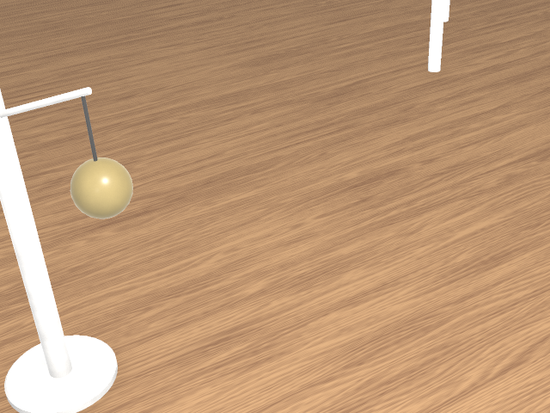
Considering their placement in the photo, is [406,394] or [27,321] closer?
[406,394]

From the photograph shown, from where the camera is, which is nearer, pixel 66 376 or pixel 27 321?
pixel 66 376

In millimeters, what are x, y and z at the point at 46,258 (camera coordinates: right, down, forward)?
(-340, 78, 1090)

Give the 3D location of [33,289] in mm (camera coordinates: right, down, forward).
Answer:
(-259, 89, 784)

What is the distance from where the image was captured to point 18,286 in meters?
1.032

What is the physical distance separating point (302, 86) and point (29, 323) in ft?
2.868

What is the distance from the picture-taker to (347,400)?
32.15 inches

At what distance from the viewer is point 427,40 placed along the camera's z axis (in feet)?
6.058

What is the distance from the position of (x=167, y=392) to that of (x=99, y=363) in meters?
0.093

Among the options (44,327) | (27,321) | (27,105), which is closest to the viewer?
(27,105)

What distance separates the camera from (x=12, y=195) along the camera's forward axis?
725 mm

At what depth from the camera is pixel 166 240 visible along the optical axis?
111.6 cm

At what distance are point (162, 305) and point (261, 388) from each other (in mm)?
210

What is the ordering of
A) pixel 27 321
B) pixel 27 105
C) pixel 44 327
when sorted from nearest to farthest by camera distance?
pixel 27 105 → pixel 44 327 → pixel 27 321

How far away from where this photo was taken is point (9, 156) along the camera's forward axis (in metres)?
0.707

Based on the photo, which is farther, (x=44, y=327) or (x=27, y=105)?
(x=44, y=327)

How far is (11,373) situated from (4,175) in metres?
0.274

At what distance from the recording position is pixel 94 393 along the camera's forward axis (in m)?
0.827

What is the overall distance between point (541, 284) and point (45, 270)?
0.635m

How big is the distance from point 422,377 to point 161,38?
1391 mm

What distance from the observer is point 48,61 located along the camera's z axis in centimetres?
185.7

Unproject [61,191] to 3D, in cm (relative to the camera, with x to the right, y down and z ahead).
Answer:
(-37.0, -2.6, 126.6)

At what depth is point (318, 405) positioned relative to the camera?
2.665 ft
